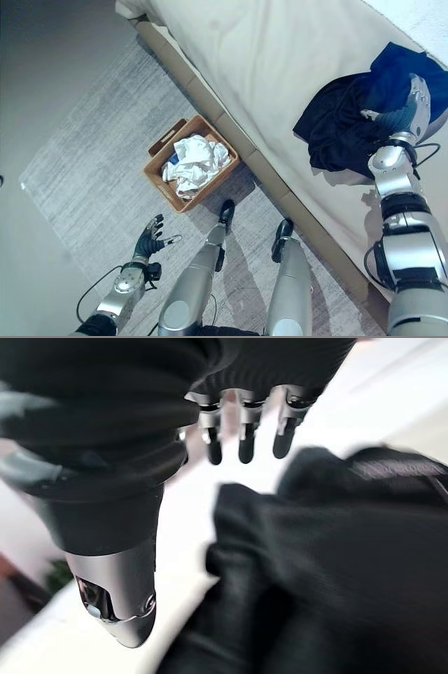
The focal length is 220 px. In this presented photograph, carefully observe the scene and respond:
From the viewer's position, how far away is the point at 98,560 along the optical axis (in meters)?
0.067

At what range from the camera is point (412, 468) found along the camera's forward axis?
16.5 centimetres

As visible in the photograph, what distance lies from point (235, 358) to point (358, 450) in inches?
7.46

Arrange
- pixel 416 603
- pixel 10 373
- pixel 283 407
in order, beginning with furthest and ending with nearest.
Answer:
pixel 283 407 > pixel 416 603 > pixel 10 373

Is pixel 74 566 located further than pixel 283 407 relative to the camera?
No

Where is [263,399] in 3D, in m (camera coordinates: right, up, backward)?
(0.031, 0.072, -0.135)

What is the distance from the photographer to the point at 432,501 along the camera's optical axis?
0.146 metres

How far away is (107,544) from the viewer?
0.213ft

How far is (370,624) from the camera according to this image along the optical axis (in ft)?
0.390

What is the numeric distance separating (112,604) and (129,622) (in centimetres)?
1.2

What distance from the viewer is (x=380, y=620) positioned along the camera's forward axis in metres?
0.117

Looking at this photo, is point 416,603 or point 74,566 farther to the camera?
point 416,603

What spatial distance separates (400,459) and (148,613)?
0.213 meters

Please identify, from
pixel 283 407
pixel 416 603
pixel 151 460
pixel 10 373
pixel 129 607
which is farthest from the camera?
pixel 283 407

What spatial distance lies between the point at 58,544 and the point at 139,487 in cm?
3.0

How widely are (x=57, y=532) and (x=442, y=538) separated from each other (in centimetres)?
19.0

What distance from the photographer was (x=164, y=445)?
0.060 m

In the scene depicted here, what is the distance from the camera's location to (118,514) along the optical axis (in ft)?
0.200

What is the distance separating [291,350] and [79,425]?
7.2 centimetres

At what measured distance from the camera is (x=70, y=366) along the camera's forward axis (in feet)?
0.124

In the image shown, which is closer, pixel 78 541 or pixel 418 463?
pixel 78 541

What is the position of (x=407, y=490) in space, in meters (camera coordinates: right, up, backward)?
(0.138, 0.018, -0.157)

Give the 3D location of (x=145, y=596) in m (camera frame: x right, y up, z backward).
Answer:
(-0.026, -0.030, -0.083)
